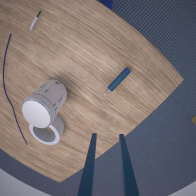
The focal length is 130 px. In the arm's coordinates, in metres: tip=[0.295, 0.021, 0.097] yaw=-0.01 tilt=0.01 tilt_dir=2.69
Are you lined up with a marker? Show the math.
Marker: at (118, 80)
Going straight down, the gripper lands at: (108, 79)
Gap right in the image ≈ 0.023 m
Gap up in the image ≈ 0.005 m
Image right, in the arm's axes = (cos(yaw), sin(yaw)) = (cos(-0.01), sin(-0.01)) = (1.000, -0.010)
Image up, in the arm's axes = (-sin(yaw), cos(yaw)) = (0.010, 1.000)
Move = gap right × image right + gap up × image up = 0.023 × (1.000, -0.010) + 0.005 × (0.010, 1.000) = (0.023, 0.005) m
Target = tip + move = (0.295, 0.021) + (0.023, 0.005) = (0.318, 0.026) m
Length of the move = √(0.023² + 0.005²) = 0.024 m
Lined up (within 0.02 m)? 0.024 ≥ 0.02, so no
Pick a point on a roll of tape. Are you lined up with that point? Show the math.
Roll of tape: at (48, 135)
Going straight down, the gripper lands at: (108, 79)
Gap right in the image ≈ -0.188 m
Gap up in the image ≈ -0.186 m
Image right, in the arm's axes = (cos(yaw), sin(yaw)) = (cos(-0.01), sin(-0.01)) = (1.000, -0.010)
Image up, in the arm's axes = (-sin(yaw), cos(yaw)) = (0.010, 1.000)
Move = gap right × image right + gap up × image up = -0.188 × (1.000, -0.010) + (-0.186) × (0.010, 1.000) = (-0.190, -0.184) m
Target = tip + move = (0.295, 0.021) + (-0.190, -0.184) = (0.105, -0.163) m
Length of the move = √((-0.190)² + (-0.184)²) = 0.264 m
Lined up (within 0.02 m)? 0.264 ≥ 0.02, so no
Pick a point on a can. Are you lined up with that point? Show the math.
Can: at (44, 103)
Going straight down, the gripper lands at: (108, 79)
Gap right in the image ≈ -0.116 m
Gap up in the image ≈ -0.010 m
Image right, in the arm's axes = (cos(yaw), sin(yaw)) = (cos(-0.01), sin(-0.01)) = (1.000, -0.010)
Image up, in the arm's axes = (-sin(yaw), cos(yaw)) = (0.010, 1.000)
Move = gap right × image right + gap up × image up = -0.116 × (1.000, -0.010) + (-0.010) × (0.010, 1.000) = (-0.116, -0.009) m
Target = tip + move = (0.295, 0.021) + (-0.116, -0.009) = (0.179, 0.012) m
Length of the move = √((-0.116)² + (-0.009)²) = 0.116 m
Lined up (within 0.02 m)? 0.116 ≥ 0.02, so no
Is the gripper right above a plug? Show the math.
Plug: at (35, 21)
Going straight down, the gripper lands at: (108, 79)
Gap right in the image ≈ -0.178 m
Gap up in the image ≈ 0.152 m
Image right, in the arm's axes = (cos(yaw), sin(yaw)) = (cos(-0.01), sin(-0.01)) = (1.000, -0.010)
Image up, in the arm's axes = (-sin(yaw), cos(yaw)) = (0.010, 1.000)
Move = gap right × image right + gap up × image up = -0.178 × (1.000, -0.010) + 0.152 × (0.010, 1.000) = (-0.176, 0.154) m
Target = tip + move = (0.295, 0.021) + (-0.176, 0.154) = (0.119, 0.175) m
Length of the move = √((-0.176)² + 0.154²) = 0.234 m
Lined up (within 0.02 m)? 0.234 ≥ 0.02, so no
